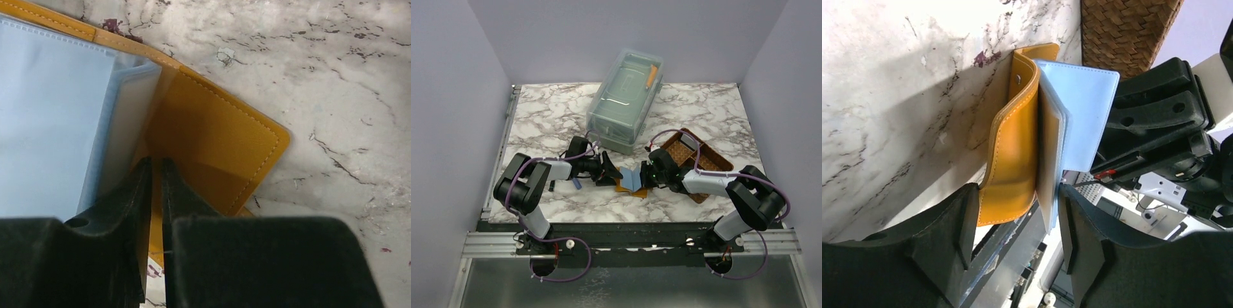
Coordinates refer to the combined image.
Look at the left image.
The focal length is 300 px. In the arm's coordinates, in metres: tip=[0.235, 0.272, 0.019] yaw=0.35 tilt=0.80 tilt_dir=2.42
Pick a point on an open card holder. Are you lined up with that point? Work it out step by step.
Open card holder: at (219, 140)
Going straight down, the gripper lands at: (160, 164)
Gap right in the picture ~ 0.031 m
Gap up in the picture ~ 0.014 m
Picture right, in the arm's axes = (cos(yaw), sin(yaw)) = (cos(0.35), sin(0.35)) = (0.939, 0.343)
Picture up, in the arm's axes = (-sin(yaw), cos(yaw)) = (-0.343, 0.939)
Move = gap right * picture right + gap up * picture up = 0.031 * (0.939, 0.343) + 0.014 * (-0.343, 0.939) = (0.024, 0.024) m
New position = tip + move = (0.235, 0.272) + (0.024, 0.024) = (0.259, 0.296) m
Distance to move = sqrt(0.024**2 + 0.024**2) = 0.034 m
Lined up (within 0.02 m)? 0.034 >= 0.02, so no
